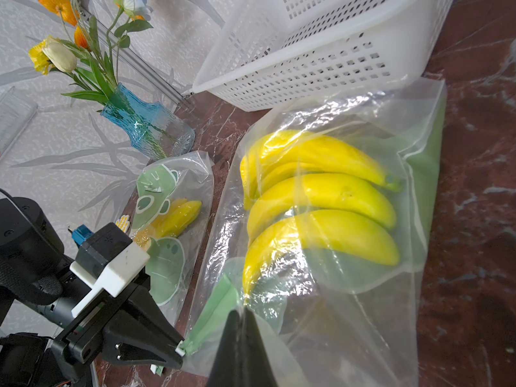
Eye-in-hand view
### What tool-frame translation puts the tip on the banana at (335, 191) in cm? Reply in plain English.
In the end effector's own frame, reaching the banana at (335, 191) takes a move of 7.9 centimetres right, 0.9 centimetres up and 10.3 centimetres forward.

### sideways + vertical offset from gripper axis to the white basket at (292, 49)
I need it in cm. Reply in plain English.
To line the gripper up with the white basket, it should move 4.7 centimetres right and 11.0 centimetres up.

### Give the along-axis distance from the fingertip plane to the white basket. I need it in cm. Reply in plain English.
Moving straight along its axis, the tool tip reaches the level of the white basket after 17.0 centimetres.

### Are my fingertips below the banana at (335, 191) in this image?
Yes.

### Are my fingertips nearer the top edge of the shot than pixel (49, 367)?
Yes.

